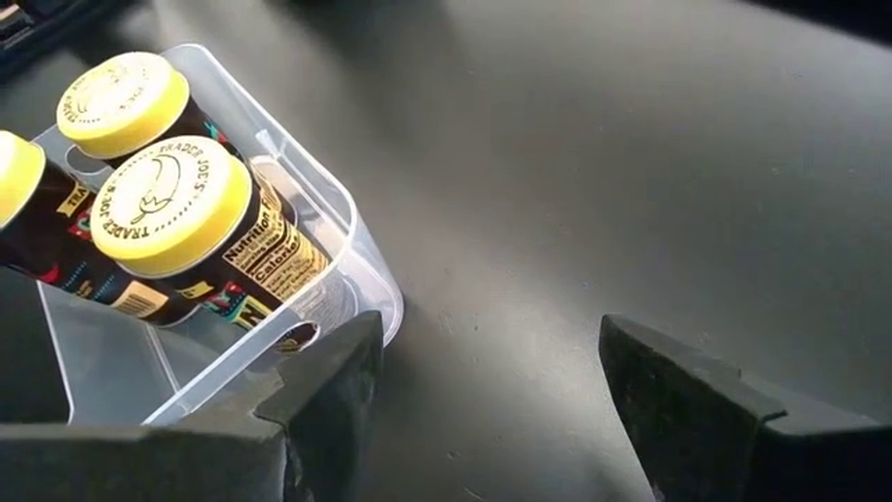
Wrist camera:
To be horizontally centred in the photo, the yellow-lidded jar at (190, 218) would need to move right.
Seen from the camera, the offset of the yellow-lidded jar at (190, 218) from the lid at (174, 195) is 0.7 cm right, 0.7 cm down and 0.4 cm back.
